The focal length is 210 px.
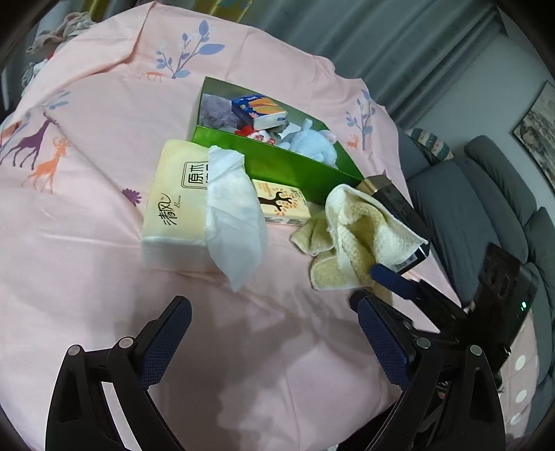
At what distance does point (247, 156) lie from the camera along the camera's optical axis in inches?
9.01

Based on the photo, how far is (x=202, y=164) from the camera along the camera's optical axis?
0.564 ft

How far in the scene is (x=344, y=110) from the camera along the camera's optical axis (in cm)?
58.0

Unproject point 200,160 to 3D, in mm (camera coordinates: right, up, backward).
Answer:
(-67, 68, -175)

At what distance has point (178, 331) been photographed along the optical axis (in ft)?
0.29

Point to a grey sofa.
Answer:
(486, 208)

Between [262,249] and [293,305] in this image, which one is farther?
[293,305]

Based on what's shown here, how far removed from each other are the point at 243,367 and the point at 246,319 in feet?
0.14

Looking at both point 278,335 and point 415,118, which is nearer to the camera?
point 278,335

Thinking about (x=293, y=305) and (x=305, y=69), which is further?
(x=305, y=69)

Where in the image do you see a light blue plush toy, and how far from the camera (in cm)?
(312,142), 29.3 cm

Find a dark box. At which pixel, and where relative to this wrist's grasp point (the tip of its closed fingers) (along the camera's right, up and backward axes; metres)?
[399,205], offset (0.189, 0.083, -0.155)

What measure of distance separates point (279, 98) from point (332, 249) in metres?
0.46

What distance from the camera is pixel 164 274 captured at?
6.29 inches

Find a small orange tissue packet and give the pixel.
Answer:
(281, 205)

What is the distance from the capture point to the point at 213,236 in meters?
0.14

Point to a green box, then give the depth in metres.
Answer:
(278, 163), 0.249 metres

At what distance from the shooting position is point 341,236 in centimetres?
29.5

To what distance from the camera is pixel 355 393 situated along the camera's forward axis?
17.1cm

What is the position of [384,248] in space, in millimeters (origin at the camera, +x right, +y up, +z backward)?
(134, -15, -242)

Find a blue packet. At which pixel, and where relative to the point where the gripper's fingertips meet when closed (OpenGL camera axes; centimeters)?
[260,111], offset (-2.0, 20.0, -11.6)

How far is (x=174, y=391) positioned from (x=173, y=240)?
0.362ft
